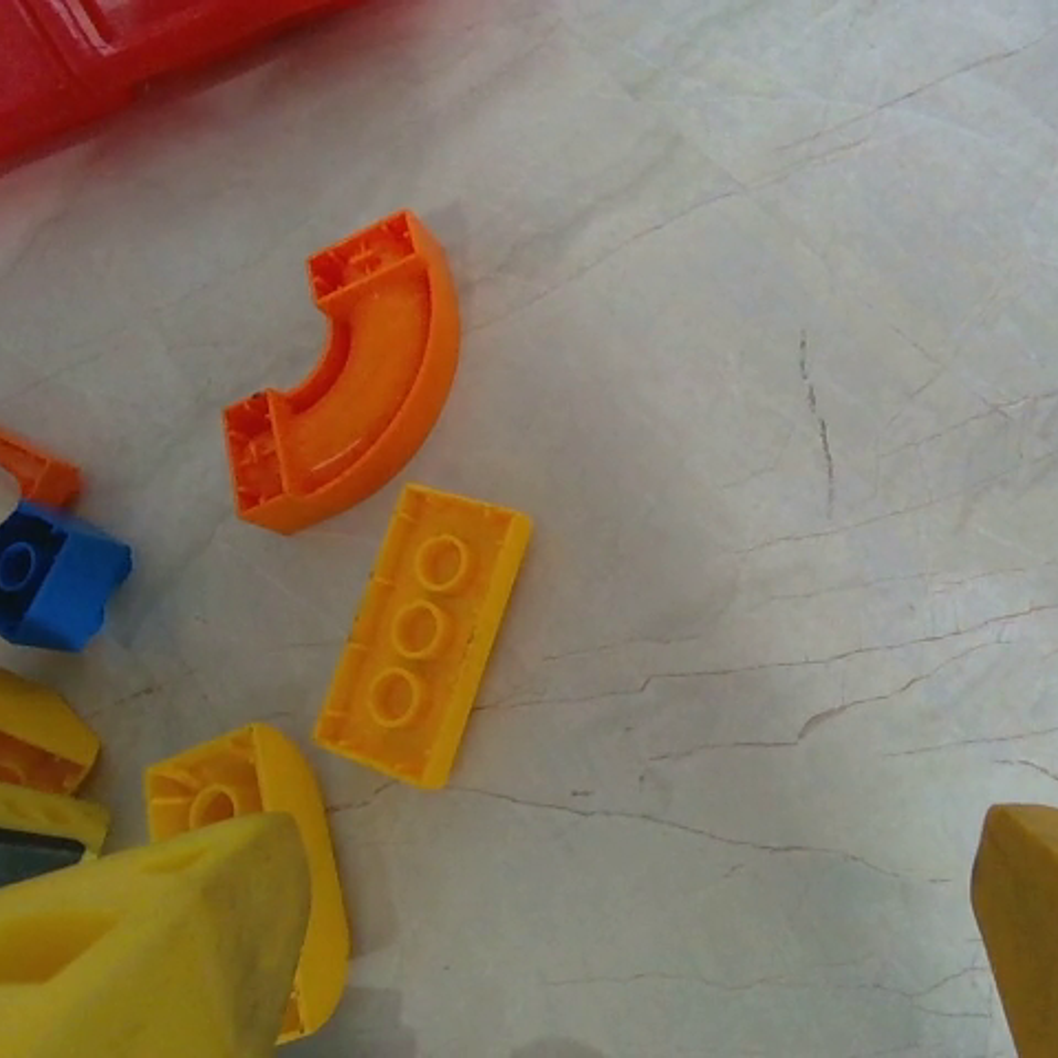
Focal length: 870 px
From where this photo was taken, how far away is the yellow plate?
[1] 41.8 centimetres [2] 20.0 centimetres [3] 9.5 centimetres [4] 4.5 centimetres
2
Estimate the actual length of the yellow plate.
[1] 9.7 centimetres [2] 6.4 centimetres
2
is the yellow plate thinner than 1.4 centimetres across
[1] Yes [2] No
2
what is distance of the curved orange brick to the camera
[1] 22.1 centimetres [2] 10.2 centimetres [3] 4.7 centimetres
1
